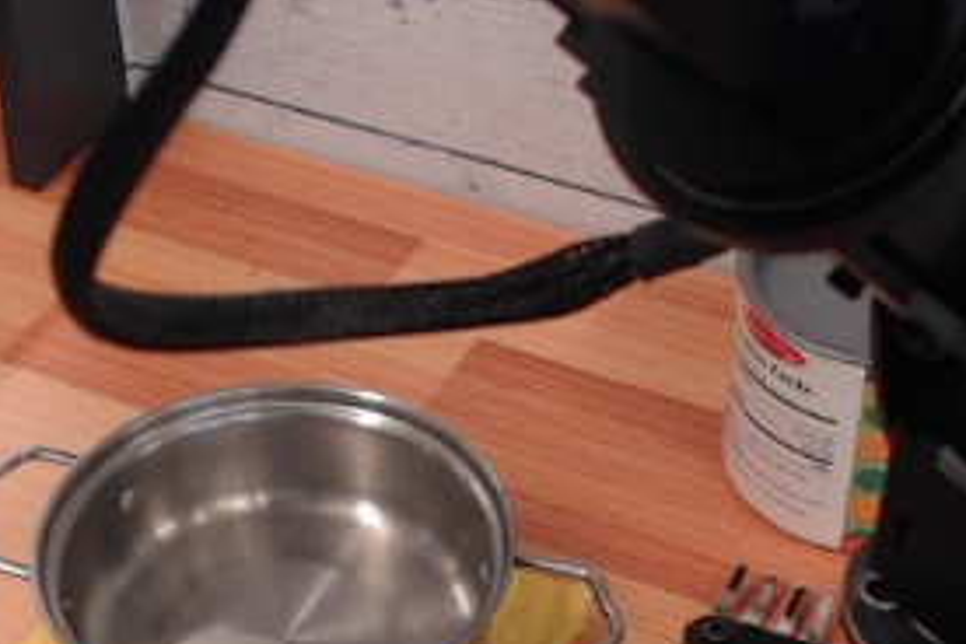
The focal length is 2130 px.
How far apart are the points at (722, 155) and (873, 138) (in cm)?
1.6
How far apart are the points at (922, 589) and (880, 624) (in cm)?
0.8
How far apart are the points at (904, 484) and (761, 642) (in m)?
0.075
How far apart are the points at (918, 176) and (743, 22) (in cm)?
2.7
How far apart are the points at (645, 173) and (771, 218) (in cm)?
1.6
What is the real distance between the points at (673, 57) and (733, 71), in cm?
0.5
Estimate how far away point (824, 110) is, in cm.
19.9
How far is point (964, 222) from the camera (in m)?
0.232
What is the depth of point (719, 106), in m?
0.201
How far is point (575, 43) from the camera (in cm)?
24.3
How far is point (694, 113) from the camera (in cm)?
21.0
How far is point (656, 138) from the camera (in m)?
0.212
